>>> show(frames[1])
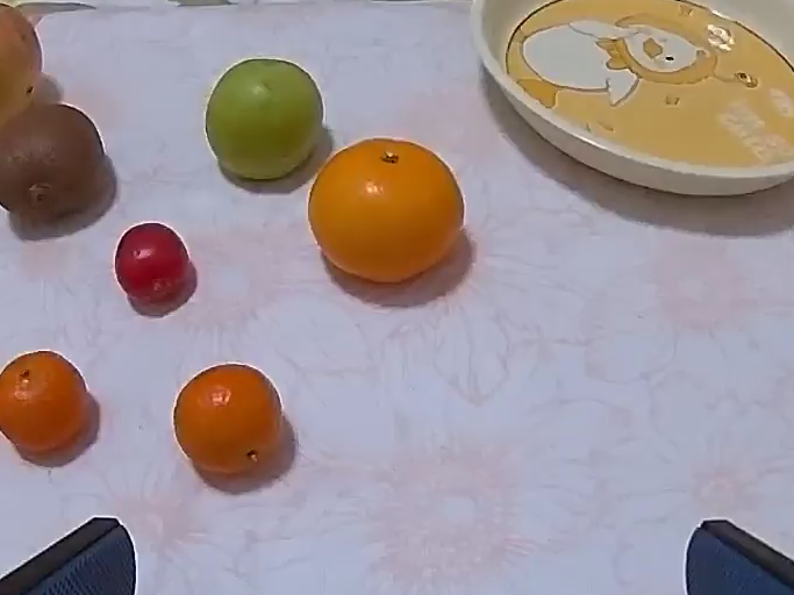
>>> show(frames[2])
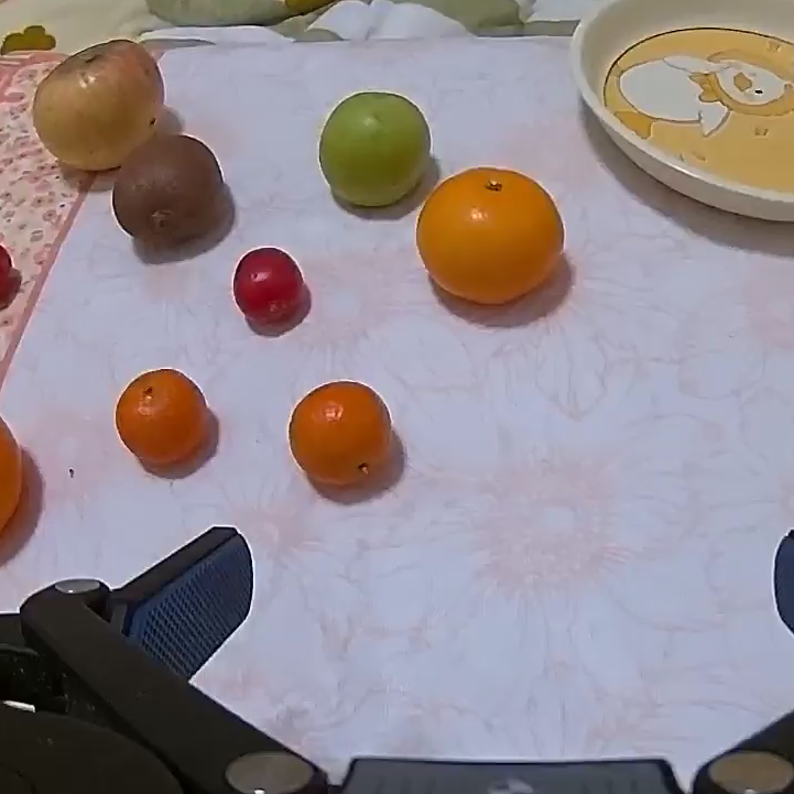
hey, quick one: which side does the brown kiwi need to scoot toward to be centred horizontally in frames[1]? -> right
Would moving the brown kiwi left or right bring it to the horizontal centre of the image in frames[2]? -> right
